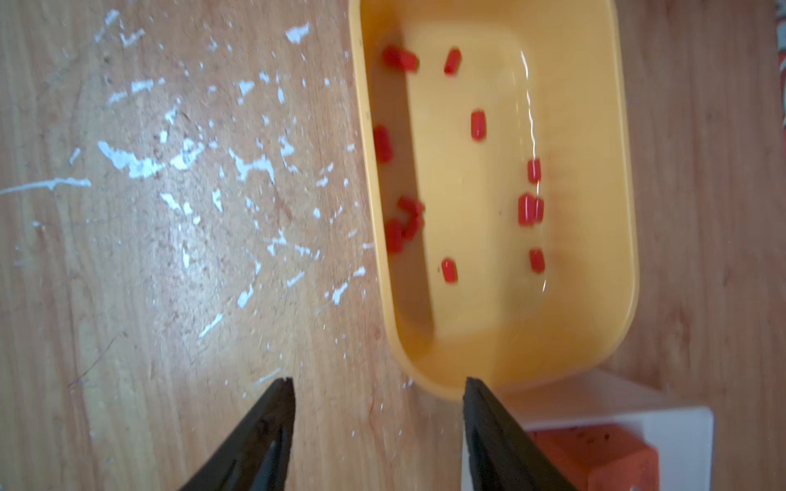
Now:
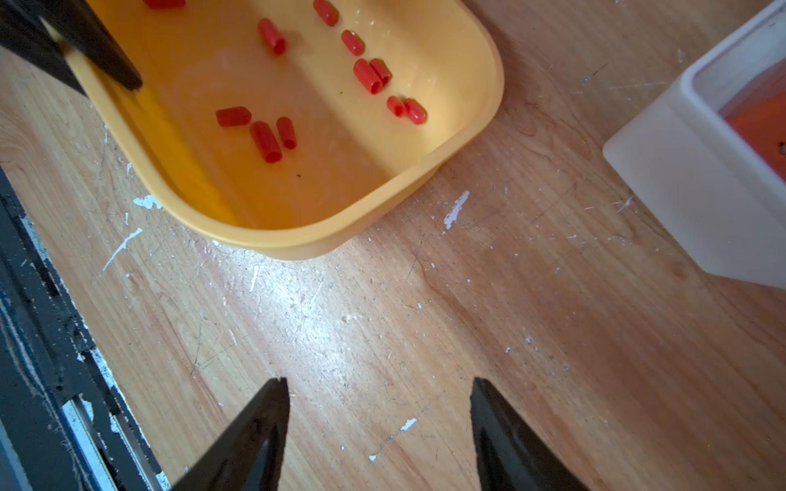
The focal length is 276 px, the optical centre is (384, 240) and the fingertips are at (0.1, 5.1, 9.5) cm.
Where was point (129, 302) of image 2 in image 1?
[18, 257]
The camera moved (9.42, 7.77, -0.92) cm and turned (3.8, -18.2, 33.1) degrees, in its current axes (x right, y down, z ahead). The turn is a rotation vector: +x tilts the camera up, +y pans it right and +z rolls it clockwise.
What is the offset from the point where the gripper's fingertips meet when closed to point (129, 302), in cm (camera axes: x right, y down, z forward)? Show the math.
Match in image 1: (18, 257)
Lens distortion: small
Without the rotation = (18, 257) rotated by (-3.8, 18.2, -33.1) degrees = (236, 398)
Disparity in x = 236 - 129 = 107 px
Pixels from centre = 236 - 384 = -148 px
Depth = (focal length × move right - pixels from centre × move ahead) / disparity = (276 × 9.42 - (-148) × (-0.92)) / 107 = (2599.92 - 136.16) / 107 = 2463.76 / 107 = 23.0 cm
Right of the camera ≈ -21.4 cm
Down from the camera ≈ 4.9 cm
From the fingertips = (right, down, depth) - fingertips = (-21.4, 4.9, 23.0) - (0.1, 5.1, 9.5) = (-21.5, -0.2, 13.5) cm
If I closed now, would that point be between the fingertips? no
